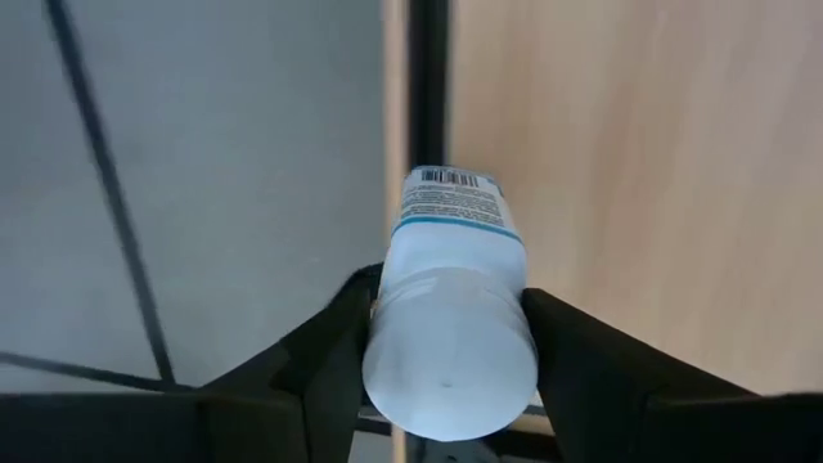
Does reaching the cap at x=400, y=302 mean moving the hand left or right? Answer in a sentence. Relative to the gripper, the cap at x=400, y=302 is on the left.
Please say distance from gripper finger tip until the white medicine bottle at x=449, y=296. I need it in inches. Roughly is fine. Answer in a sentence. The white medicine bottle at x=449, y=296 sits 1 inch from the gripper's fingertips.
